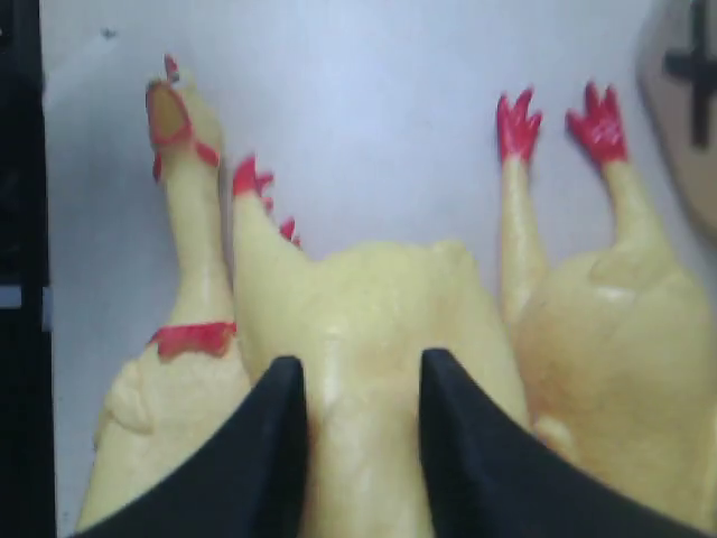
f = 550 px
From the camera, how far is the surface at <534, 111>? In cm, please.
It's roughly 31.7 cm from the lens.
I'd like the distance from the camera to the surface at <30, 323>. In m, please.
I'd say 0.303 m.
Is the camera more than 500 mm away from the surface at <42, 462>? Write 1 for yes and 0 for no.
0
